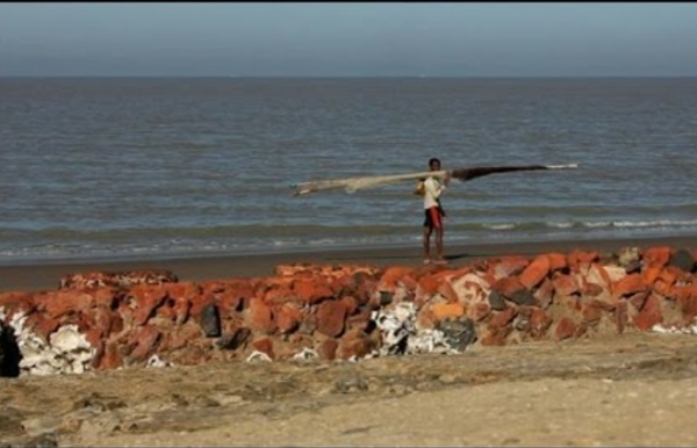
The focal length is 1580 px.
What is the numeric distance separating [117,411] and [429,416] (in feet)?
7.77

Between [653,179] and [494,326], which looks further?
[653,179]

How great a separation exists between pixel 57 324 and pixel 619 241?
1467 centimetres

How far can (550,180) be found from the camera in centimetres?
3762

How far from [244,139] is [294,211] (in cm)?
2764

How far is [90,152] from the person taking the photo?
162 feet

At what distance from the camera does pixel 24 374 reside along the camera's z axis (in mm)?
12586

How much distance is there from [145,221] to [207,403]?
18988 mm

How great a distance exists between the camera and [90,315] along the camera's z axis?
12734 mm

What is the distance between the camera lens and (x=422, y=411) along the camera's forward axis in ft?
33.1

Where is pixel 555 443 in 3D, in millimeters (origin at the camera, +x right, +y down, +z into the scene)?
(1178, 1250, 8977)

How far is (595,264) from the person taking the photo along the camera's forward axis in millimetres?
14250

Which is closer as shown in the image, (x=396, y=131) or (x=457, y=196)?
(x=457, y=196)

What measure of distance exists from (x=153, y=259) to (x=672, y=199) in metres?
16.5

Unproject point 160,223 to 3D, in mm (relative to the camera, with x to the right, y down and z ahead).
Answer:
(-3509, -11, 29562)

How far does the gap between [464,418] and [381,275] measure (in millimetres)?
4138

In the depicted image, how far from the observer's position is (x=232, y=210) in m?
32.2

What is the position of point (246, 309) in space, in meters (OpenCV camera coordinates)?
(-0.84, 0.70, 13.02)

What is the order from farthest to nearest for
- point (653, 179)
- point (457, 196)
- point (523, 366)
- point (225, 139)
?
point (225, 139), point (653, 179), point (457, 196), point (523, 366)

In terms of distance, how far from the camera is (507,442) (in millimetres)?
9039

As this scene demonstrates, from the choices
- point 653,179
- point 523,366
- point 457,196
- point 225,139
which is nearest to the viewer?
point 523,366

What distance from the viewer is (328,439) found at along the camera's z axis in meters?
9.39

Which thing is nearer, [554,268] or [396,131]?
[554,268]
